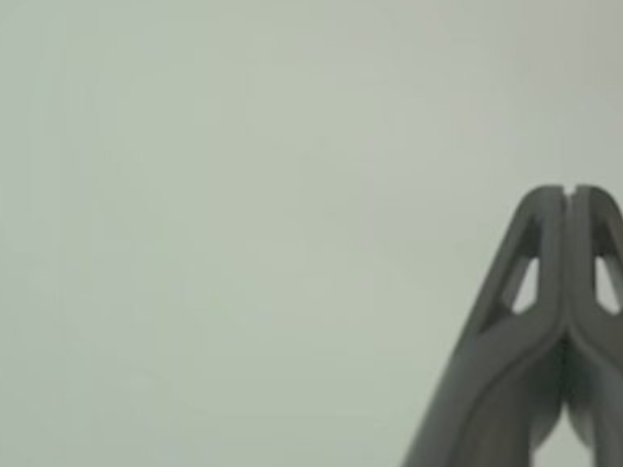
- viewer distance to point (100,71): 28 inches
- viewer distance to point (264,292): 32 inches
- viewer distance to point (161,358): 35 inches
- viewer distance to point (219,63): 27 inches
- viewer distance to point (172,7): 26 inches
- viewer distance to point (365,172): 28 inches
